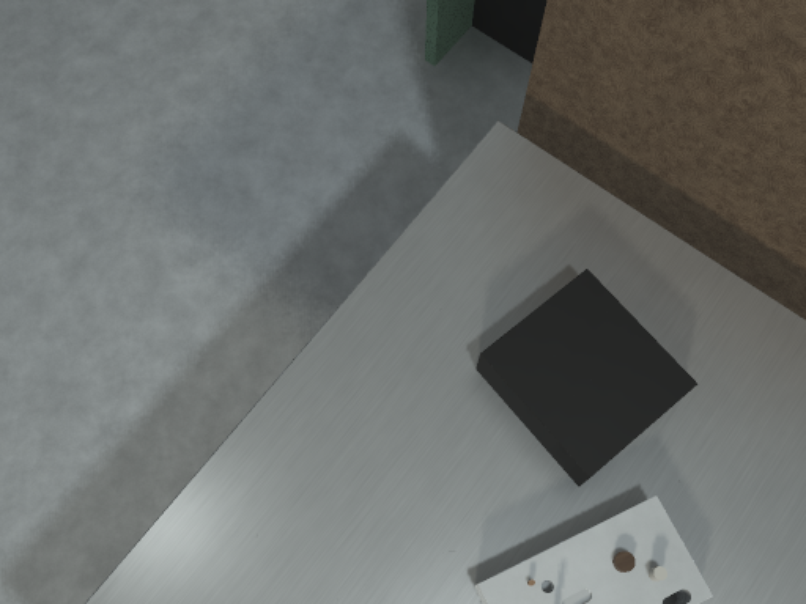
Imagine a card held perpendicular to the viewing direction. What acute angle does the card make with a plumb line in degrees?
69°
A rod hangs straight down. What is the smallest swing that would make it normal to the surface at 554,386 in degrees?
0°
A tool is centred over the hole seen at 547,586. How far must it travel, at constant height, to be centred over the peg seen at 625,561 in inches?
3 in
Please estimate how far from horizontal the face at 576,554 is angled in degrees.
0°
